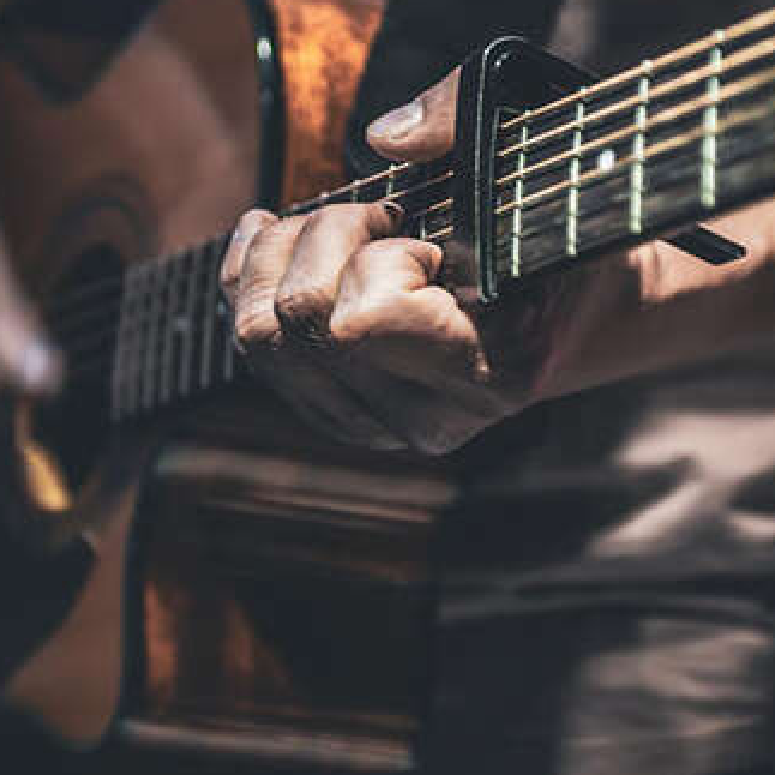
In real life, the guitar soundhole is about 10.5 cm long.
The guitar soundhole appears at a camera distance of 89.2 cm.
